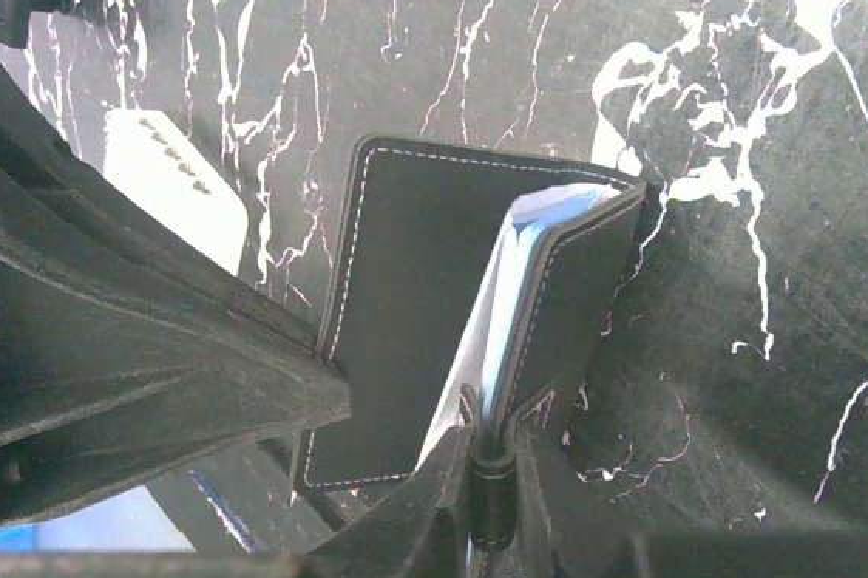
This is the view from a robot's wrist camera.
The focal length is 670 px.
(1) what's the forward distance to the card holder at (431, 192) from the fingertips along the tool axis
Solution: About 4.4 cm along the axis.
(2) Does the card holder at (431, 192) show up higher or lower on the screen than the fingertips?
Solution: The card holder at (431, 192) is higher in the photo.
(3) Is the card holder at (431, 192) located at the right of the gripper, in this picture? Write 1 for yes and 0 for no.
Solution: 0
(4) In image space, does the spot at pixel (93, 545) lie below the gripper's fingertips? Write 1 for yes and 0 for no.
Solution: 1.
